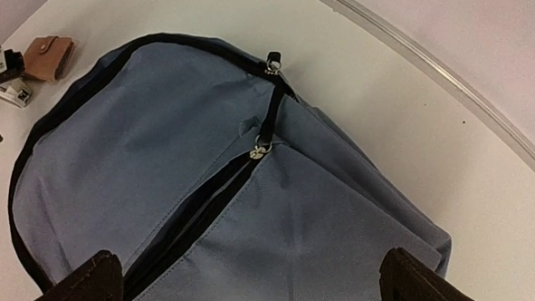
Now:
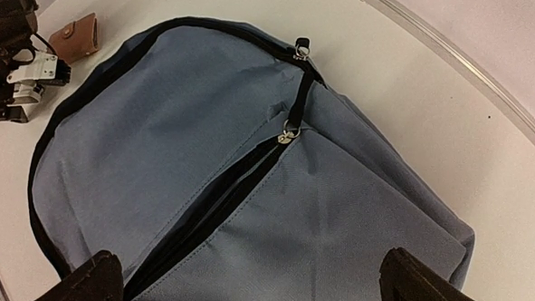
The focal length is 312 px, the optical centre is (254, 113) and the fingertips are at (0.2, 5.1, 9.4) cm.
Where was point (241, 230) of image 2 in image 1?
[218, 244]
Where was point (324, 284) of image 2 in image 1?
[301, 294]
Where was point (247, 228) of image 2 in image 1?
[224, 242]
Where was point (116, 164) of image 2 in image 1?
[94, 181]
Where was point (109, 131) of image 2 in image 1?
[86, 148]
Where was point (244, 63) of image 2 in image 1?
[217, 78]
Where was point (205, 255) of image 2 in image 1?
[183, 269]
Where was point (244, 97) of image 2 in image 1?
[217, 113]
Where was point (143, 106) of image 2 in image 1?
[118, 123]
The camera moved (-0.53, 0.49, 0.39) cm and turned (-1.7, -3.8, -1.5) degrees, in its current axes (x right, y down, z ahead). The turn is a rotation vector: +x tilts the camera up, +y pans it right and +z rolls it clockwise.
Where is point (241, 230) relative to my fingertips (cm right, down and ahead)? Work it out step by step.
Match in image 1: (218, 244)
Lens distortion: small
Corrected for the turn = (218, 244) rotated by (1.7, 3.8, 1.5) degrees = (236, 232)
Disparity in x = 236 - 241 = -5 px, too small to triangulate
Estimated depth ~ 21.3 cm
Right of the camera ~ -0.9 cm
Down from the camera ~ 8.4 cm
Offset = (right, down, depth) - fingertips = (-0.9, 8.4, 21.3) - (0.2, 5.1, 9.4) = (-1.1, 3.3, 11.9) cm
Would closing now pinch that exact spot? no
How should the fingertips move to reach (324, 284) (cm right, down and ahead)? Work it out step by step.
Match in image 1: (301, 294)
Lens distortion: too large to triangulate
Estimated depth ~ 18.5 cm
Right of the camera ~ 4.7 cm
Down from the camera ~ 11.5 cm
Offset = (right, down, depth) - fingertips = (4.7, 11.5, 18.5) - (0.2, 5.1, 9.4) = (4.5, 6.4, 9.1) cm
Would closing now pinch that exact spot? no
